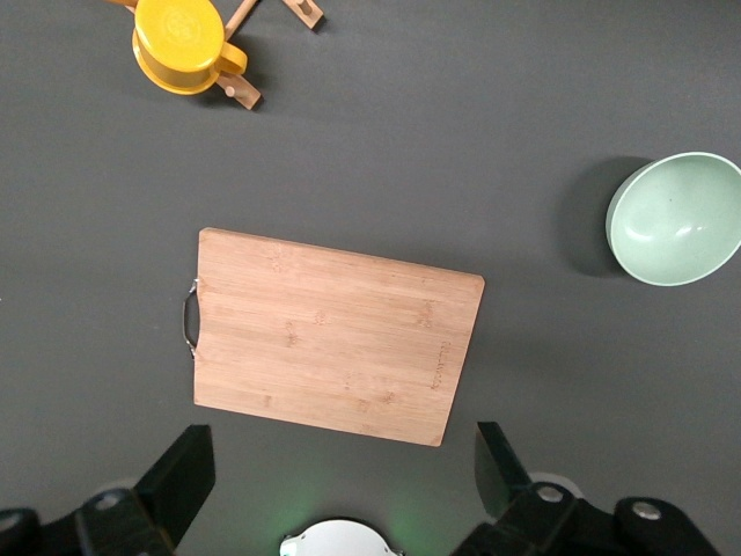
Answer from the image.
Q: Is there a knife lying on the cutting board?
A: No, there is no knife on the cutting board.
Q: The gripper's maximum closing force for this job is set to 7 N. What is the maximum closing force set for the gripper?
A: The maximum closing force is set to 7 N.
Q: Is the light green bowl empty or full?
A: Empty
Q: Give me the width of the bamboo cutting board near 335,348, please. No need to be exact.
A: about 33 cm
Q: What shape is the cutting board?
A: Rectangular with rounded corners
